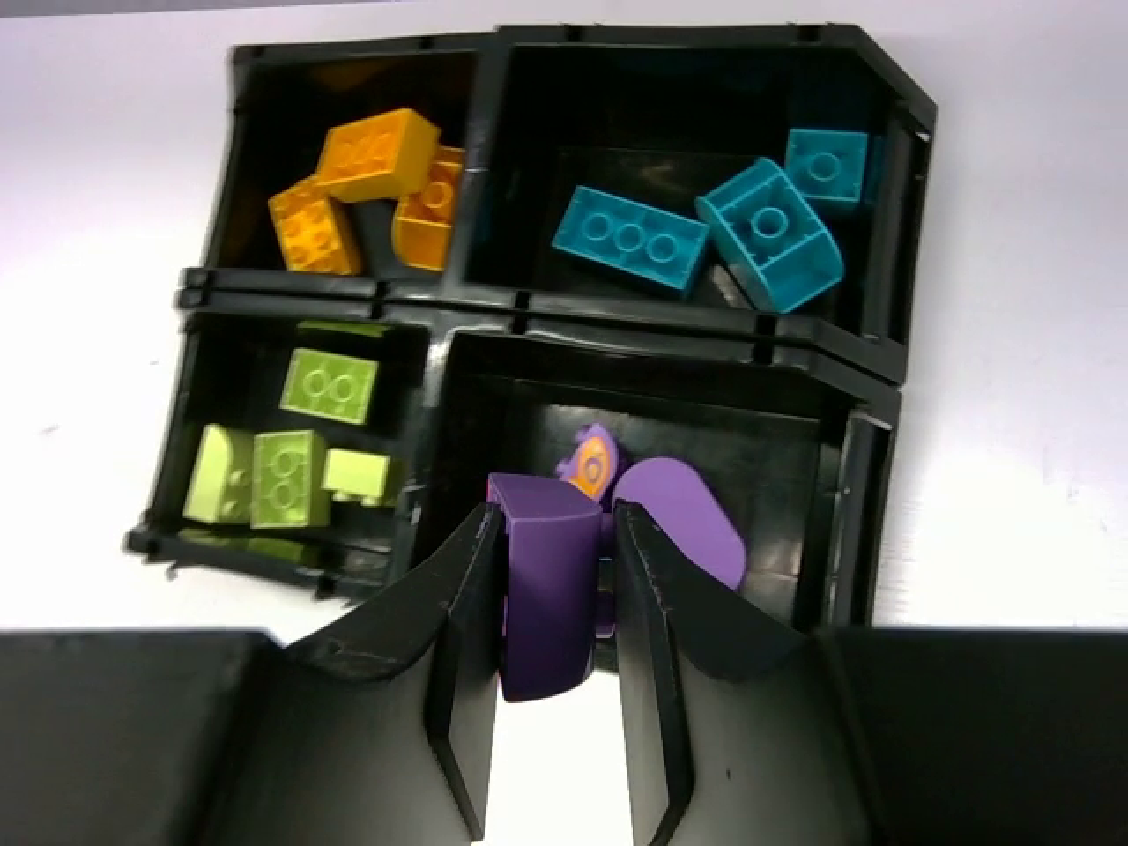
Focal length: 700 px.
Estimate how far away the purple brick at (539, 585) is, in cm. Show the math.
Actual size ≈ 1.7 cm
Endpoints: (504, 588), (597, 581)
Size in the image = √((597 - 504)² + (588 - 581)²) = 93 px
Depth = focal length × actual size / size in the image = 700 × 1.7 / 93 = 12.8 cm
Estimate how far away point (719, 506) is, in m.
0.279
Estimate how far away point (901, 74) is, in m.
0.265
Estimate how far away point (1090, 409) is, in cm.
27.6
